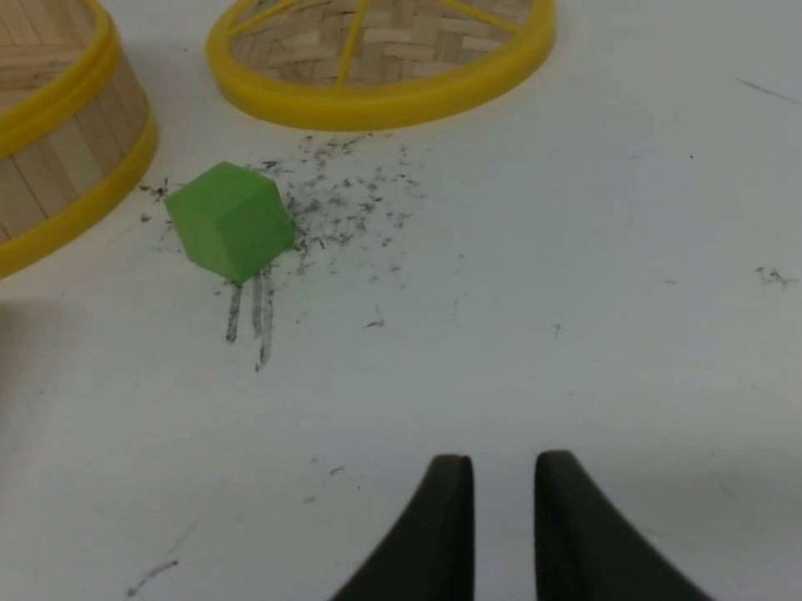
- Which side of the image would the green block seen at <232, 222> move toward on its way to the bamboo steamer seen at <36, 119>, the left or the right?
- left
- Assess: is the green block seen at <232, 222> narrow enough for a finger spread of 0.024 m? (Y/N)
- N
- Looking at the picture, is the green block seen at <232, 222> down or up from the bamboo steamer? Just say which.
- down
